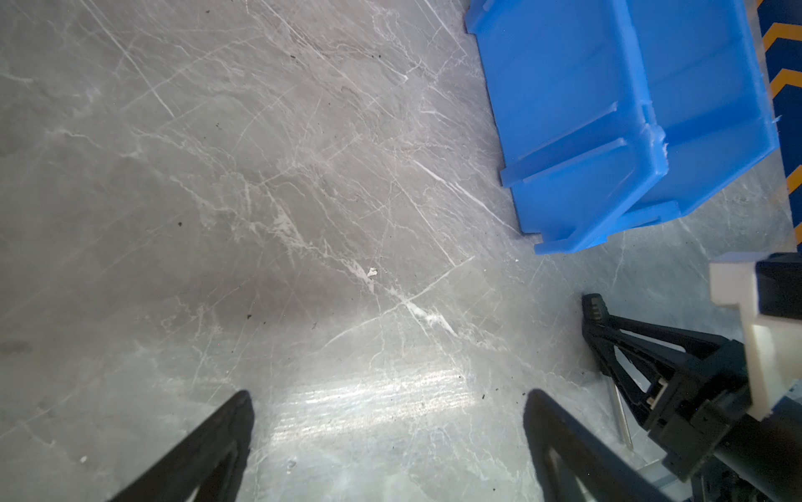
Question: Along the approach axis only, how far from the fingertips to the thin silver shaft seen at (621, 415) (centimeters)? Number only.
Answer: 11.1

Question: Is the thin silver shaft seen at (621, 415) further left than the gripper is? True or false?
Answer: false

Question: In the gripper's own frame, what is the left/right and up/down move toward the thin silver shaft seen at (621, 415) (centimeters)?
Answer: 22.5 right / 17.2 down

